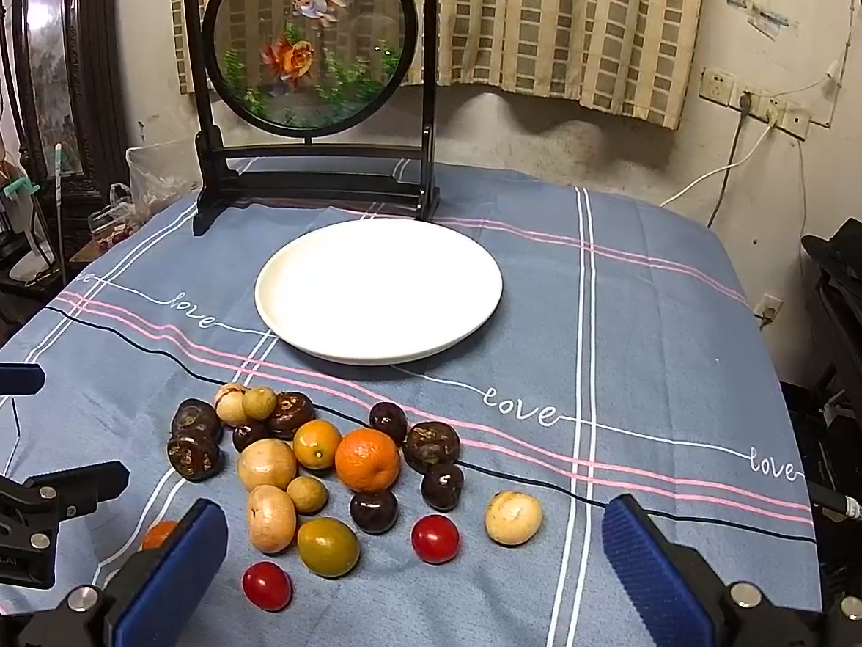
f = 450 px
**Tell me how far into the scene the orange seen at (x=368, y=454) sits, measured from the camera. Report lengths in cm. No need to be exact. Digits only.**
30

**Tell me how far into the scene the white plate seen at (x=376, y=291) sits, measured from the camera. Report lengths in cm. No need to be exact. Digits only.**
48

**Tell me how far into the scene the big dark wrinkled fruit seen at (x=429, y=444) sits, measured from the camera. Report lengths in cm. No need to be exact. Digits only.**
33

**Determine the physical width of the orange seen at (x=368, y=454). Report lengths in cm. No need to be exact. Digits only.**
5

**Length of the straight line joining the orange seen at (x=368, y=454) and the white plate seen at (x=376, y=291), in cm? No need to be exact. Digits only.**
23

